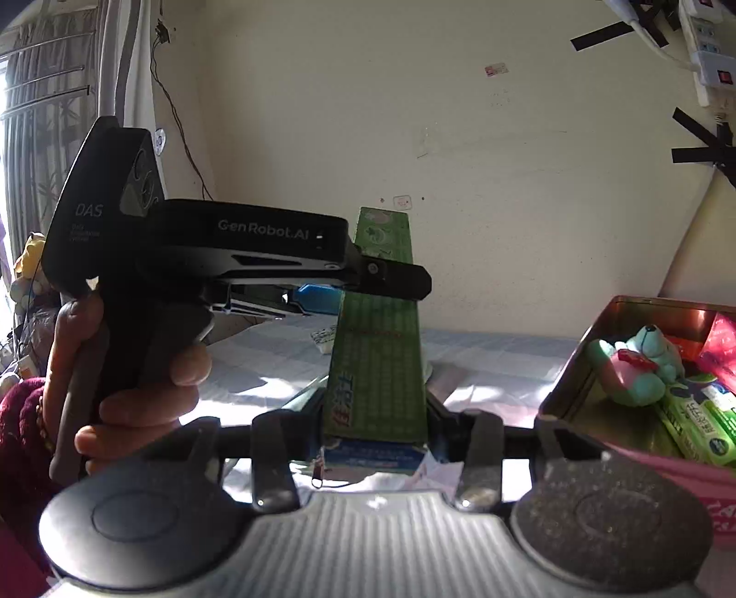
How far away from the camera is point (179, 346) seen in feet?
0.419

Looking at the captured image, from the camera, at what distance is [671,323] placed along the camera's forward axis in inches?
12.29

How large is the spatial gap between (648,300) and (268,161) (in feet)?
2.389

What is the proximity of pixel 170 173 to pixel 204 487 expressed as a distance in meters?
0.905

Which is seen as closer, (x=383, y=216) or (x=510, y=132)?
(x=383, y=216)

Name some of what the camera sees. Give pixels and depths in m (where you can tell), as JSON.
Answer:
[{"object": "carton", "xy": [377, 350], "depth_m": 0.127}, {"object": "teal plush bear", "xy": [644, 368], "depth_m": 0.235}, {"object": "open tin", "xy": [571, 368], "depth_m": 0.248}, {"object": "green tube box", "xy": [699, 414]}]

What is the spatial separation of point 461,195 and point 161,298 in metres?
0.430

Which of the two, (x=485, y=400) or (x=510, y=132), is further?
(x=510, y=132)

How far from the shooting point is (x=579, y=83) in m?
0.297

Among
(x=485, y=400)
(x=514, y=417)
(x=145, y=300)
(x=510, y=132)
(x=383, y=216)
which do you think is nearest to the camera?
(x=145, y=300)

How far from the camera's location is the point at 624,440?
0.727 ft

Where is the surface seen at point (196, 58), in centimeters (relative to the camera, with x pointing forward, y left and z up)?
(66.1, 50.8, 72.2)

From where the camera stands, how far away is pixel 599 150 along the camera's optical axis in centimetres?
32.1

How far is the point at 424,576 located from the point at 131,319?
135 mm

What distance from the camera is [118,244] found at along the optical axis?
0.345 ft

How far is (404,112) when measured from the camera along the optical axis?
453mm

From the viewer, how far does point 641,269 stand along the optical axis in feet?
1.118

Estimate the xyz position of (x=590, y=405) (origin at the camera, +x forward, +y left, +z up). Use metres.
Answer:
(0.280, -0.209, -0.088)
